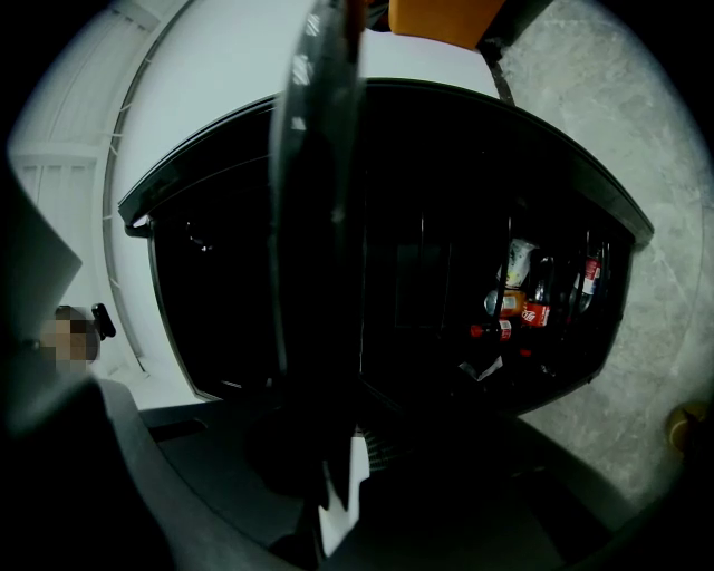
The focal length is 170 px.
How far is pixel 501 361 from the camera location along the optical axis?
10.56 inches

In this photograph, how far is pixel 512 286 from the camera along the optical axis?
32.8 centimetres

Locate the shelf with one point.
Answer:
[424,167]

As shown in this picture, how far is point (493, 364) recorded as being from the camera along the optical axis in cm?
26.5
